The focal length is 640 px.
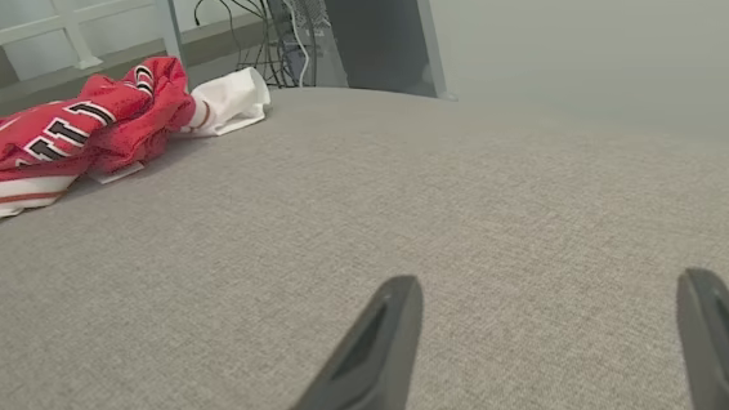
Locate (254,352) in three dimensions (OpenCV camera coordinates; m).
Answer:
(-0.036, 0.051, 0.235)

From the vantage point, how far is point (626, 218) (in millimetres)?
251

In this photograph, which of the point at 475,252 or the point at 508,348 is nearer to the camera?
the point at 508,348

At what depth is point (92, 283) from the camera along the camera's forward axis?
0.317m

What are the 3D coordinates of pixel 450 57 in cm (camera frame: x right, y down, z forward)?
(11.5, -20.0, 87.4)

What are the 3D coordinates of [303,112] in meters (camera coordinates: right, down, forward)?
(-0.043, -0.069, 0.513)

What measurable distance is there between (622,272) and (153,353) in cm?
17.1

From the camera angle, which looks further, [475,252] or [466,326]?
[475,252]

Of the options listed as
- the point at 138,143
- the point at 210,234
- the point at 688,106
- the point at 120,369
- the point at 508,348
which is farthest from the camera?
the point at 688,106

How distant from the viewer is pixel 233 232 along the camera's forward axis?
0.326m

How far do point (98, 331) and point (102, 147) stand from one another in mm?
186

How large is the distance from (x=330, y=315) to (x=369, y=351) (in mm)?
151

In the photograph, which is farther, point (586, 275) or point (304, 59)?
point (304, 59)

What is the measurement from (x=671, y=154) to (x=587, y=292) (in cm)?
14.7

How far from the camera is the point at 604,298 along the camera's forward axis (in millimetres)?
206

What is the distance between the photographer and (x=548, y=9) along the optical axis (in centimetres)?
70.5

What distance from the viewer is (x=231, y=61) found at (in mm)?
2457

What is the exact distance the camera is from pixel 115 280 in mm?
313

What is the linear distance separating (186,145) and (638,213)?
32.8cm

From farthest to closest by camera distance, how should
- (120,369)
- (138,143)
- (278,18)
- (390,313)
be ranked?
(278,18) → (138,143) → (120,369) → (390,313)

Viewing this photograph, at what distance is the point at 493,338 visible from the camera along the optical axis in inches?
8.01

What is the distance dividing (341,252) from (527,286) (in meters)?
0.089

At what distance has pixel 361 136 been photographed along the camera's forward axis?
43.1cm
